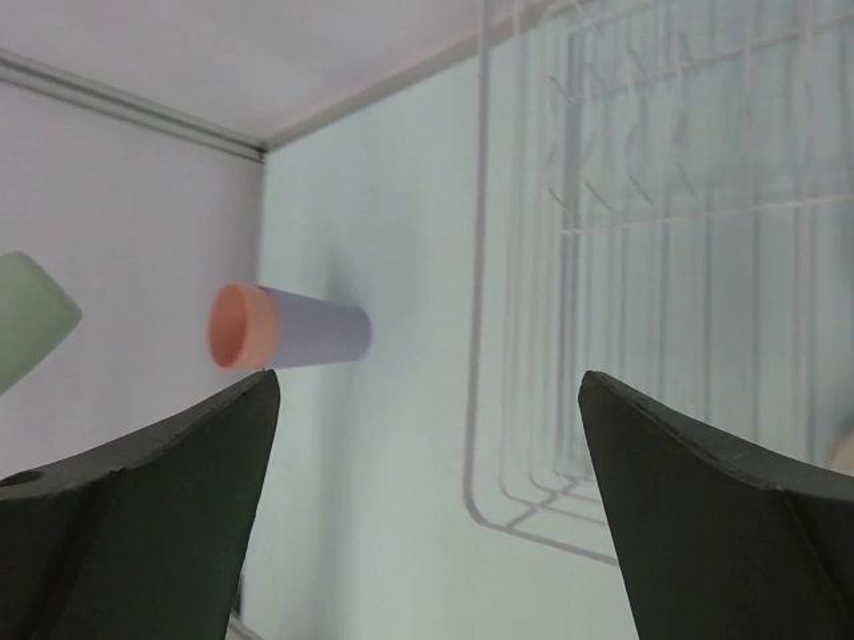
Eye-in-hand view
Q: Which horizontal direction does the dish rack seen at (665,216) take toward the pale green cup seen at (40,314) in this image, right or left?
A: left
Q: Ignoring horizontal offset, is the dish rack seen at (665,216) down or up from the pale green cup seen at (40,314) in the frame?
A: up
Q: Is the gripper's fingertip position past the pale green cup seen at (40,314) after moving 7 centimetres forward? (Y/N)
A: N
